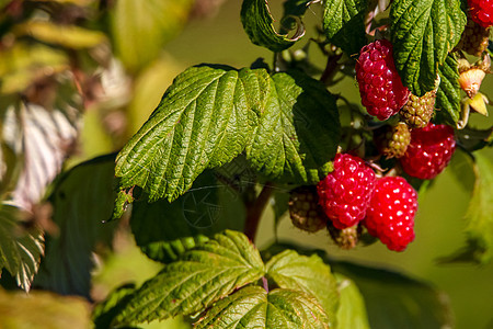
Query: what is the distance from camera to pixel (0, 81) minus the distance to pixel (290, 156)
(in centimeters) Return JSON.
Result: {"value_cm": 12.7}
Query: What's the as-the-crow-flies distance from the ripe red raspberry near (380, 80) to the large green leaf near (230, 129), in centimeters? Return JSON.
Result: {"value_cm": 4.5}
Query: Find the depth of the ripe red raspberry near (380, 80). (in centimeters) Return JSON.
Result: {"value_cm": 29.0}
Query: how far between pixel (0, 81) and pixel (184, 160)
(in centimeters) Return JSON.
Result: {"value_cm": 16.6}
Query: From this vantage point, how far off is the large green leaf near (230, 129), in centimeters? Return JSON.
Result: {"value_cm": 29.3}
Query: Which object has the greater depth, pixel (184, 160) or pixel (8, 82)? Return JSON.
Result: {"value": "pixel (8, 82)"}
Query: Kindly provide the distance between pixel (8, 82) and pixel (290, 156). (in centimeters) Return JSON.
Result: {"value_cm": 17.2}
